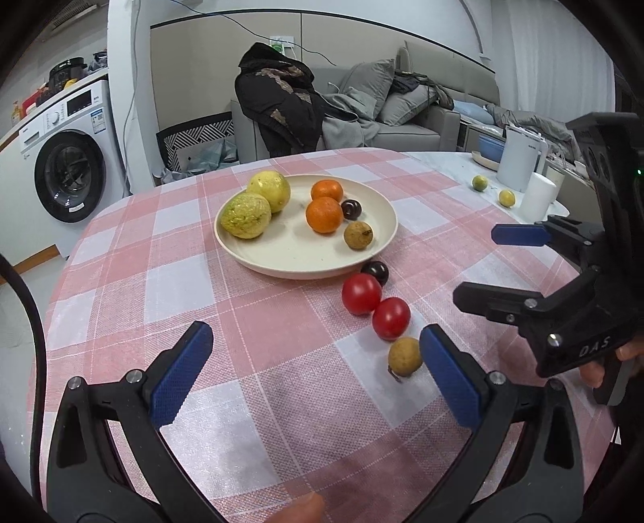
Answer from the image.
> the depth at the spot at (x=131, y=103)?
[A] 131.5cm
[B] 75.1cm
[B] 75.1cm
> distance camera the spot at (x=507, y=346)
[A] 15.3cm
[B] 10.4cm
[A] 15.3cm
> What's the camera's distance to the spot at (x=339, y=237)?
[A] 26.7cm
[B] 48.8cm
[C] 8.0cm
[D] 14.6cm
[A] 26.7cm
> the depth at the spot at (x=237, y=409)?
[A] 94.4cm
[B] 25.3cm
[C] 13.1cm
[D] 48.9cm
[C] 13.1cm
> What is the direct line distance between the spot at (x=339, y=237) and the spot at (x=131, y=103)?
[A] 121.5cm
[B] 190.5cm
[A] 121.5cm
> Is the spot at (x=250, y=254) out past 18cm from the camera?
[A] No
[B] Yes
[B] Yes
